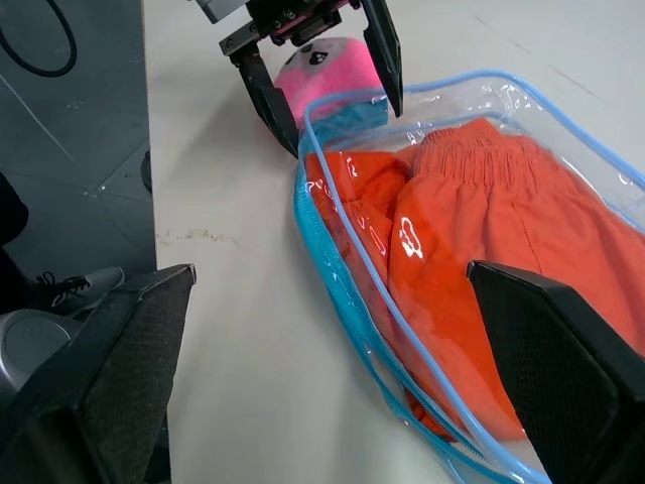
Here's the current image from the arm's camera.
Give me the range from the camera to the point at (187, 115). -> ~0.333m
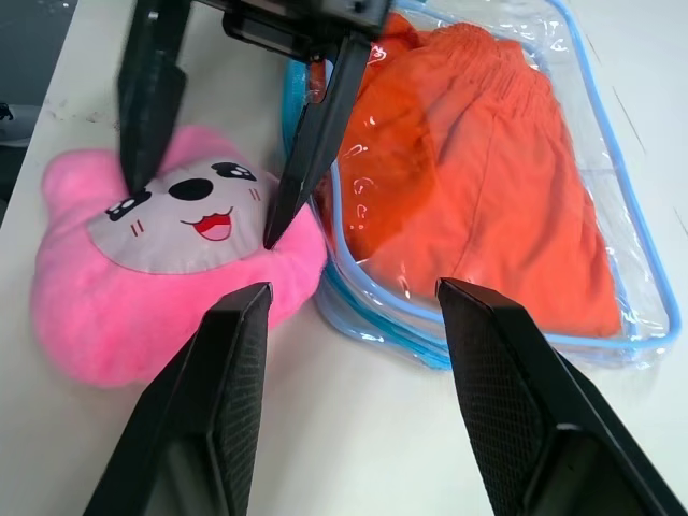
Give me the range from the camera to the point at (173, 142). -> ~0.165m
